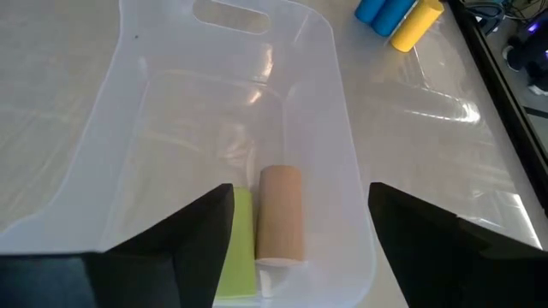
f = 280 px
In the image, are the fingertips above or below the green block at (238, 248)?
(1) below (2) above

2

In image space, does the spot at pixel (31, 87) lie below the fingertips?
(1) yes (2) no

2

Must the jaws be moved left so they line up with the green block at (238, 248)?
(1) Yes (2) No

1

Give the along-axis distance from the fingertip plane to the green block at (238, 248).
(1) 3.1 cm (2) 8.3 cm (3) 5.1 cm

1

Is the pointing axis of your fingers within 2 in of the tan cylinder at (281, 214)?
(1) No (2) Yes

2

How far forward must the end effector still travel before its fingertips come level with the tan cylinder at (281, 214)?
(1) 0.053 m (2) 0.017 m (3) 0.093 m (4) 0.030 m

1

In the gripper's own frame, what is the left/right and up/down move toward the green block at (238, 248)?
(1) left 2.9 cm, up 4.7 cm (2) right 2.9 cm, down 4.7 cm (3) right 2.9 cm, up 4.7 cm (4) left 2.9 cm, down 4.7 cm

4

